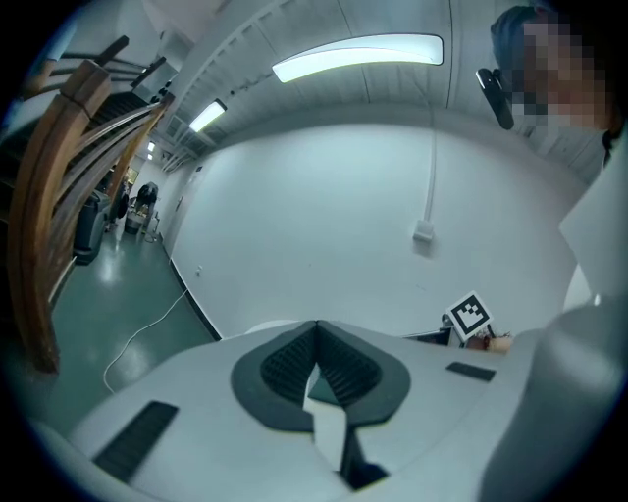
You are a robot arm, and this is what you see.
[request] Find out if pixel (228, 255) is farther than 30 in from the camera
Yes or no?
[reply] Yes.
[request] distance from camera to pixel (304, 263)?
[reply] 33.8 in, roughly.
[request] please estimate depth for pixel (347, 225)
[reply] 31.8 in.
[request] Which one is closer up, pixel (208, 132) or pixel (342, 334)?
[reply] Pixel (342, 334), by the look of it.
